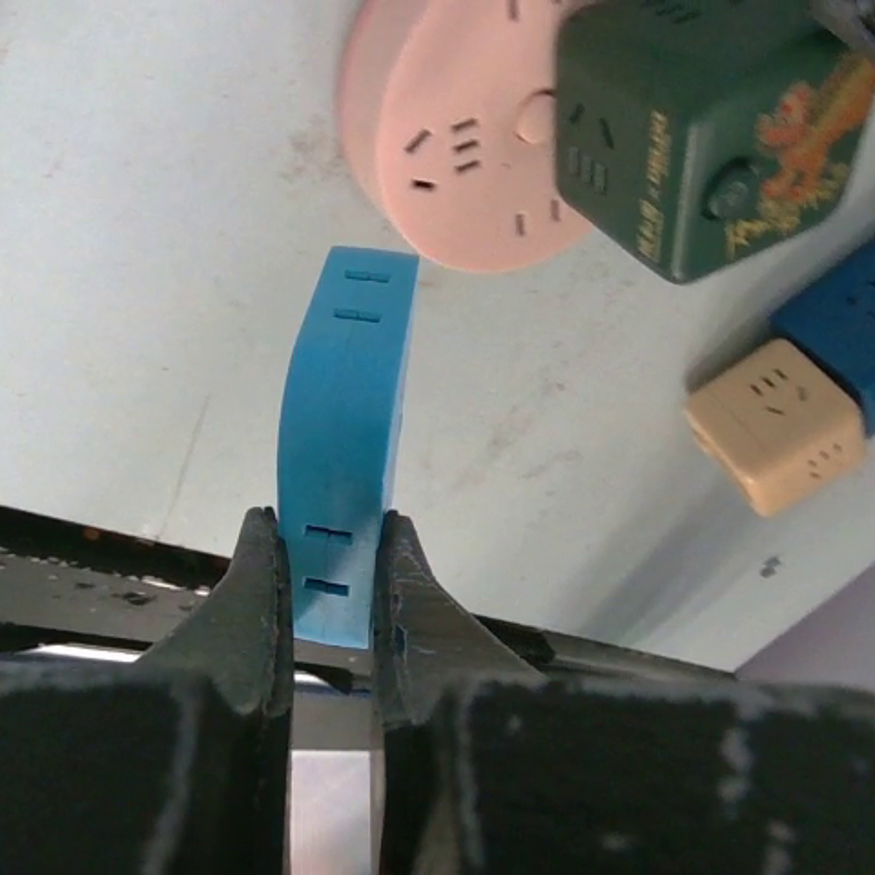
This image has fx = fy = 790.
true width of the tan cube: 0.06 meters
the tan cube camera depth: 0.36 meters
